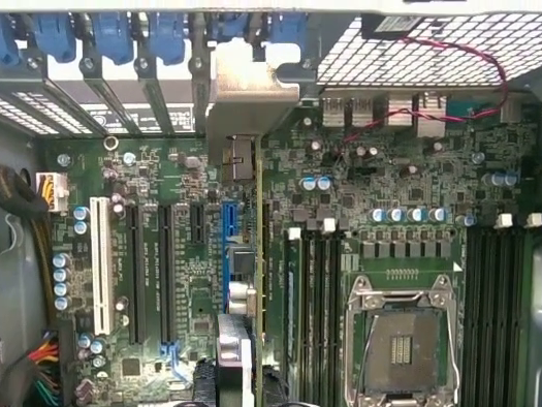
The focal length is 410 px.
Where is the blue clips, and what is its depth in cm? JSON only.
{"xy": [115, 35], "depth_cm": 13.7}
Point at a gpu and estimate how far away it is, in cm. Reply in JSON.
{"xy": [233, 393], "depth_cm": 12.6}
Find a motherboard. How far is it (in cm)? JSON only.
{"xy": [164, 176], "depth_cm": 26.2}
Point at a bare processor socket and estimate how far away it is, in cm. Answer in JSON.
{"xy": [401, 351], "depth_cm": 27.5}
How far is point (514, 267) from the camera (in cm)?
26.9
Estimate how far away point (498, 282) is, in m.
0.270
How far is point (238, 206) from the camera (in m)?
0.263
